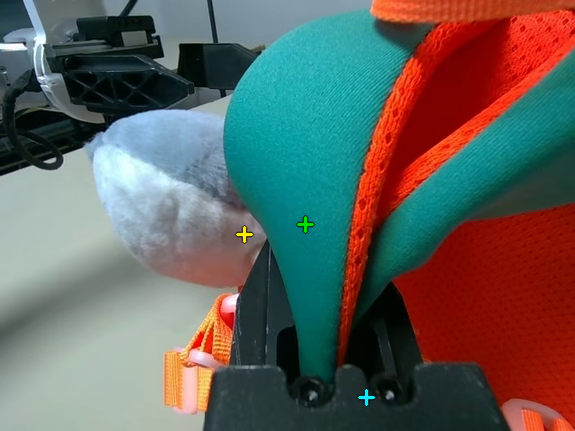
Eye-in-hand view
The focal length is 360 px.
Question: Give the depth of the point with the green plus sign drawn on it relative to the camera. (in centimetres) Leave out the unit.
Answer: 7.1

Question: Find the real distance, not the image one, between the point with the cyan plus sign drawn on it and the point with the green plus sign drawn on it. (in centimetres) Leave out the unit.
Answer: 3.2

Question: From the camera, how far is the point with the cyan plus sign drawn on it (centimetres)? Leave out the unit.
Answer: 6.0

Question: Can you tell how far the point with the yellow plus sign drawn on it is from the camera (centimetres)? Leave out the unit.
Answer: 12.9

